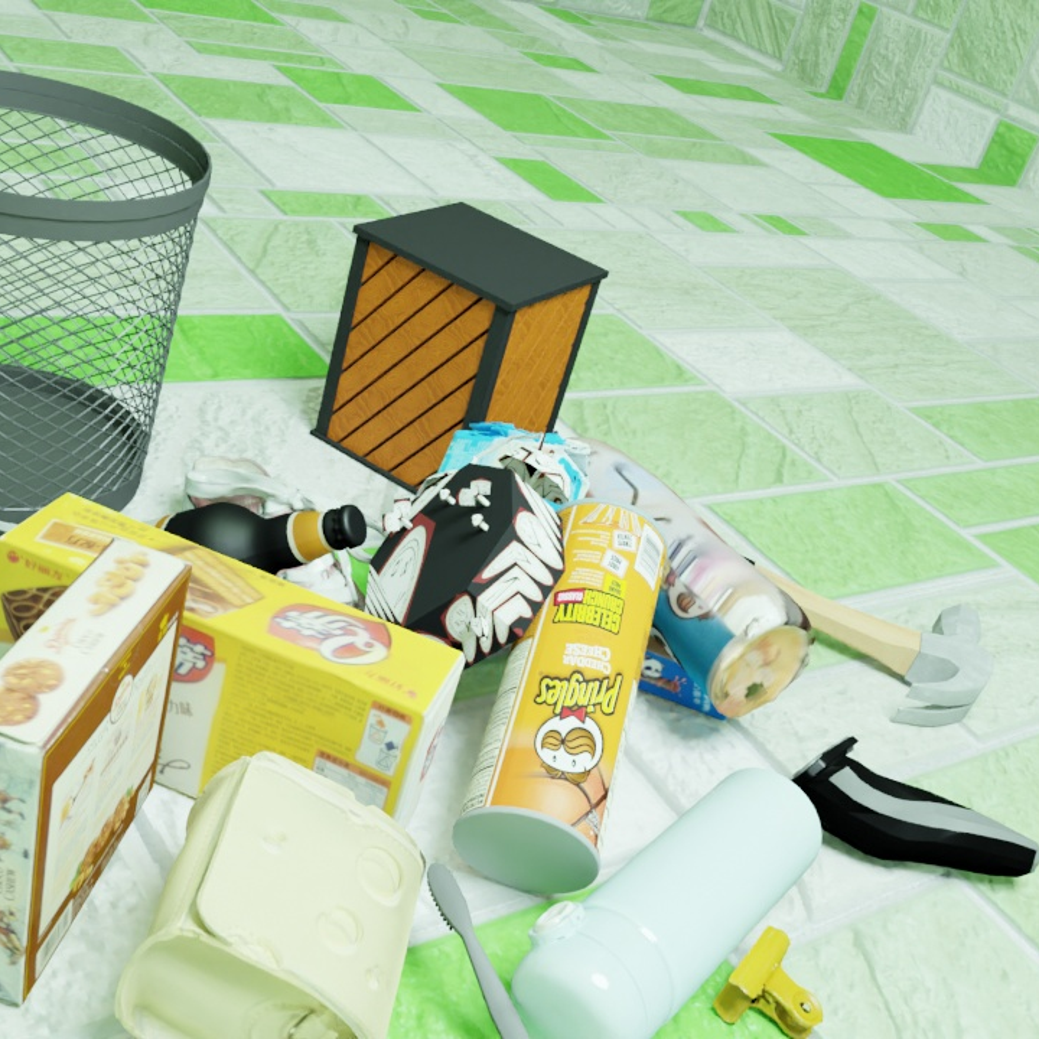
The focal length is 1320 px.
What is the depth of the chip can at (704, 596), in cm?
85.3
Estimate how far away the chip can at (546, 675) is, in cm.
72.1
